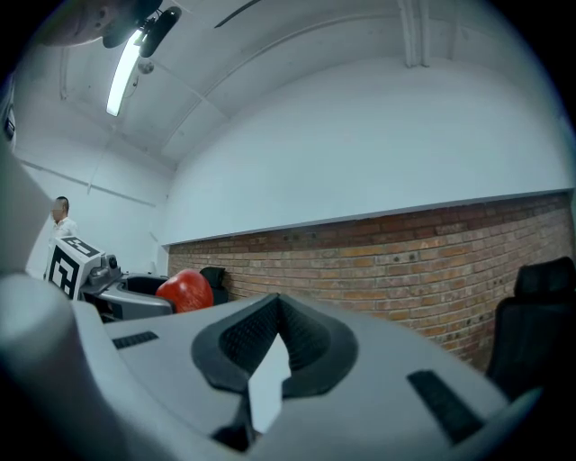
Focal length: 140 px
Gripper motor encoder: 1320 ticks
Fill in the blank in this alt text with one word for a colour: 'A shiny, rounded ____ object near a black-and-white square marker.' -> Red
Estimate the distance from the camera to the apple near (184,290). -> 138 mm.
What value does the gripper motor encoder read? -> 1320 ticks
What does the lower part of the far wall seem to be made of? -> It seems to be made of brick.
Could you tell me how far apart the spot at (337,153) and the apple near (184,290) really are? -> 849 mm.
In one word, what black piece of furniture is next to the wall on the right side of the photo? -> Chair
